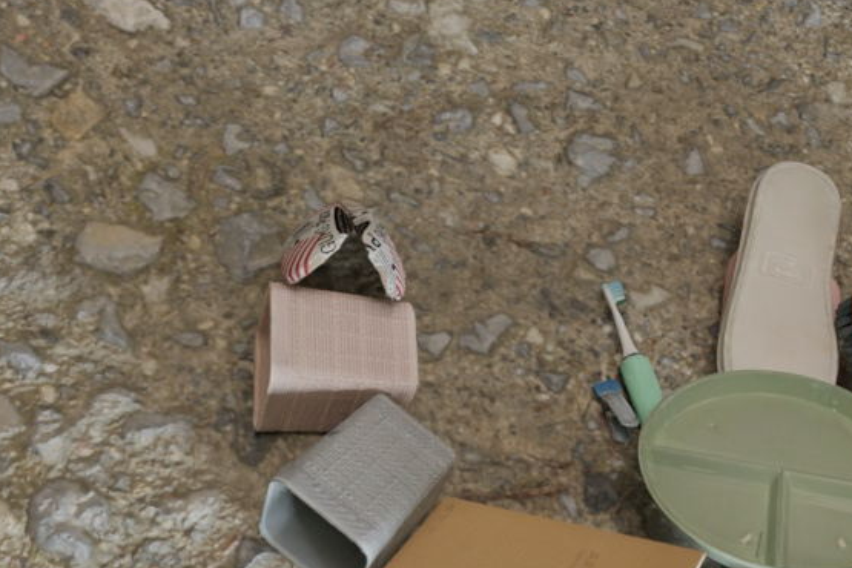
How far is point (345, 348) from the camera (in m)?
1.021
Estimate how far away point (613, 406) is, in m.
1.151
